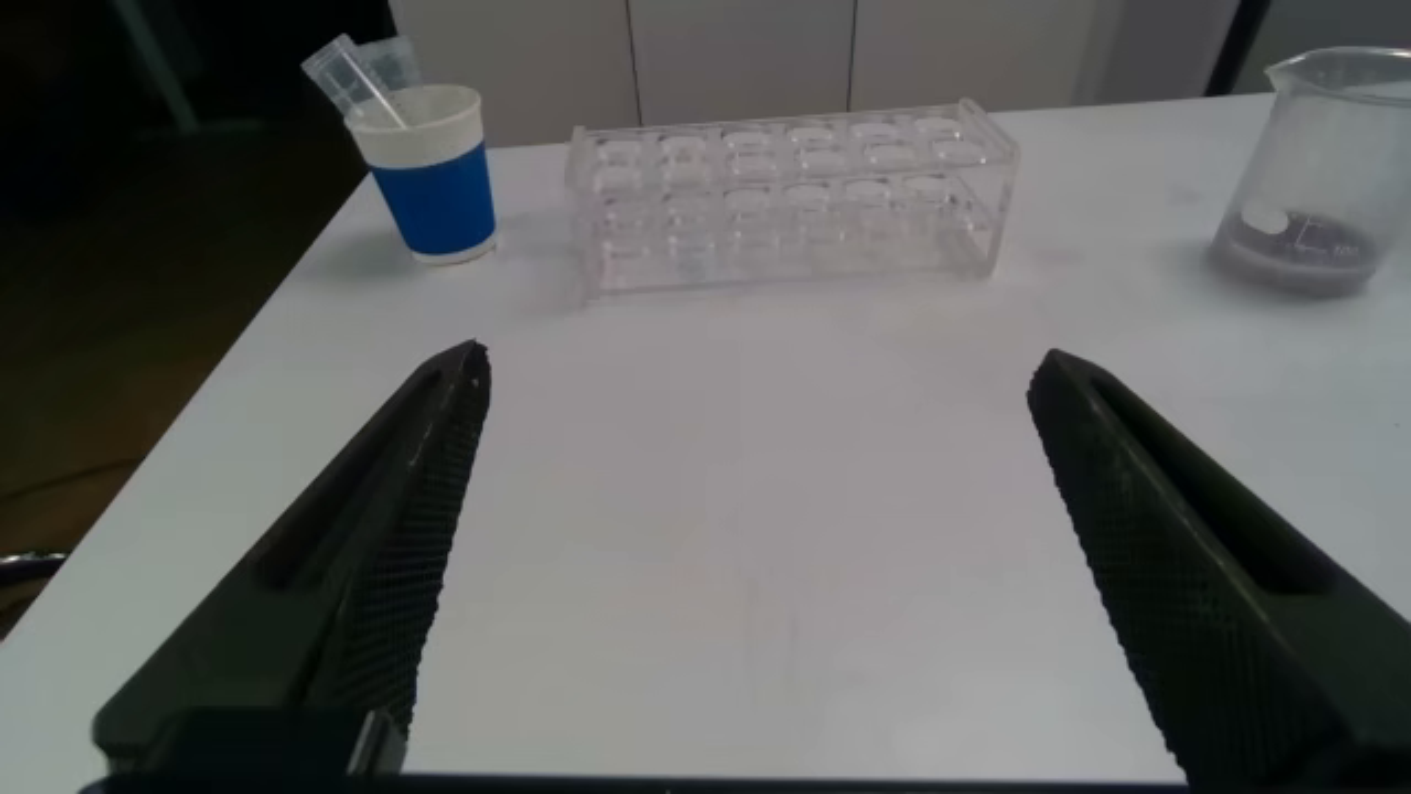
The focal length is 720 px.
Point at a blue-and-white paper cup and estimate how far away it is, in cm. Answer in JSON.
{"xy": [424, 157], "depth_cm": 40.5}
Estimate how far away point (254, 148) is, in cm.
271.1
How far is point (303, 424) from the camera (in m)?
0.350
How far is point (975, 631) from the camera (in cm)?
24.2
